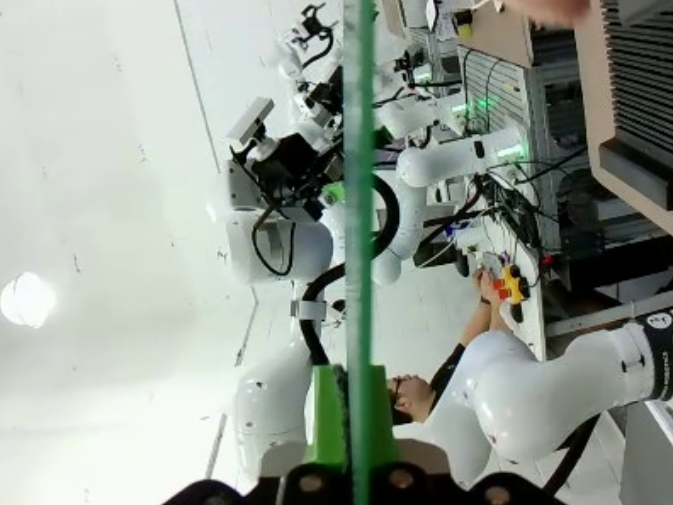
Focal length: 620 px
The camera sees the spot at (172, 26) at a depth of 412.2 centimetres.
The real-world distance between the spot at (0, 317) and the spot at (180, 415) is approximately 221.9 centimetres.
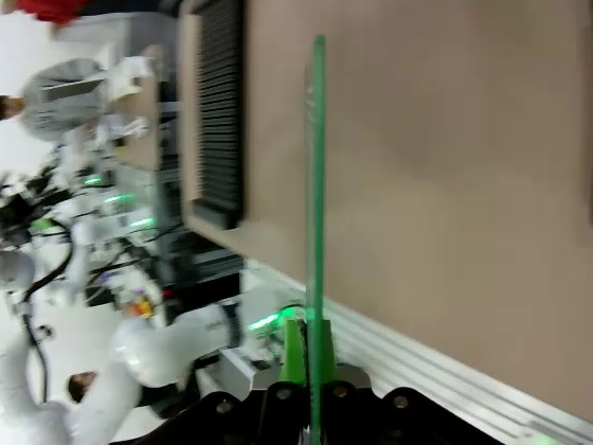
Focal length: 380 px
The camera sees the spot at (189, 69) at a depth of 85.0 centimetres.
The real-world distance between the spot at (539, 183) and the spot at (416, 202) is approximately 14.6 centimetres.
